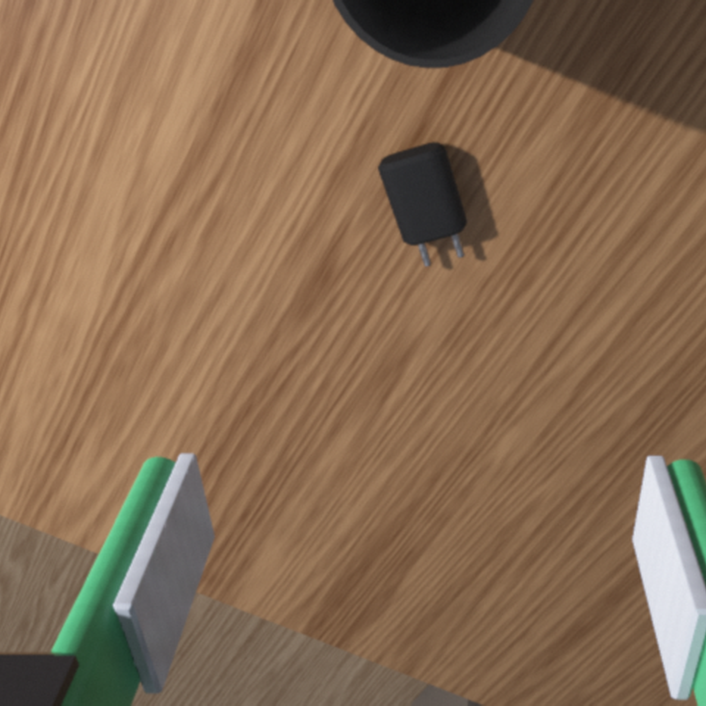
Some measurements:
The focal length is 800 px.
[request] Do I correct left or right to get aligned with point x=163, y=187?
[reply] Left.
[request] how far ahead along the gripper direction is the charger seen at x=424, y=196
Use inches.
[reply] 11.7 in.
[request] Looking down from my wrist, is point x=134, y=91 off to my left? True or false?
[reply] True.
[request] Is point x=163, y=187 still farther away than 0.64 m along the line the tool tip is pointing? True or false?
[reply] False.
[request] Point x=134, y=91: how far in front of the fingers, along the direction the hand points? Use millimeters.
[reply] 318 mm.
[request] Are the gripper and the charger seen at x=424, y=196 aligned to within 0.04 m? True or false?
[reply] False.
